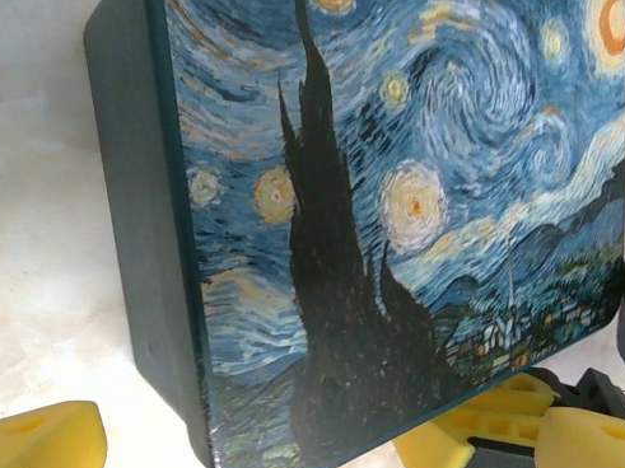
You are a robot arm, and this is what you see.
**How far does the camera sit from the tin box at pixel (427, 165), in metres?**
Somewhere near 0.128 metres.

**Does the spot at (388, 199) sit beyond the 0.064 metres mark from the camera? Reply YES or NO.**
YES.

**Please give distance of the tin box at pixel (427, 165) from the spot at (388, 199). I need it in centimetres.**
It comes to 1.5 centimetres.

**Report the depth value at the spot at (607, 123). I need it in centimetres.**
I'd estimate 17.3 centimetres.

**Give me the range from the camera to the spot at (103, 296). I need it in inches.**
Its depth is about 6.3 inches.

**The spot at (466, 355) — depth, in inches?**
Its depth is about 5.6 inches.

